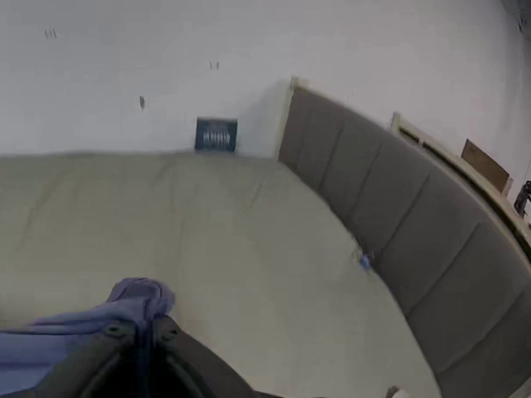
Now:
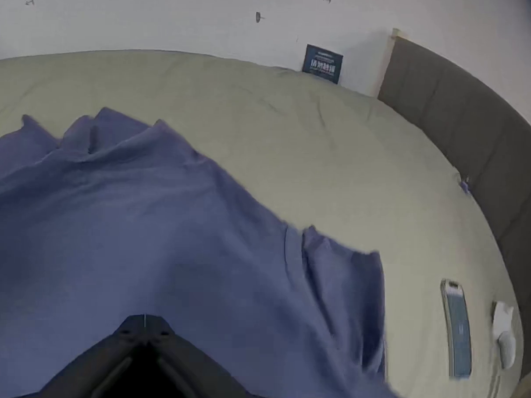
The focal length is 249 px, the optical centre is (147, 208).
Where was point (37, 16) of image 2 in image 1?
out of view
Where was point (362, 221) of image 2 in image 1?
hidden
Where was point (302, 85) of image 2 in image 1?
[180, 181]
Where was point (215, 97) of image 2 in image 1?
[74, 239]
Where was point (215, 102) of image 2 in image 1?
[73, 249]
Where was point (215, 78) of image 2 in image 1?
[85, 203]
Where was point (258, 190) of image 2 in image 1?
hidden
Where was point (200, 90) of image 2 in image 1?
[64, 230]
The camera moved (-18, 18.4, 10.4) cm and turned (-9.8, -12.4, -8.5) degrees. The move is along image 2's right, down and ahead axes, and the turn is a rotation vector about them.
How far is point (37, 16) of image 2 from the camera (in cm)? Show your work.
In image 1: out of view, so can't triangulate
Depth by eye ~ 82.7 cm
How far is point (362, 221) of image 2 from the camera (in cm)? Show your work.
In image 1: hidden, so can't triangulate
Depth by eye ~ 23.9 cm
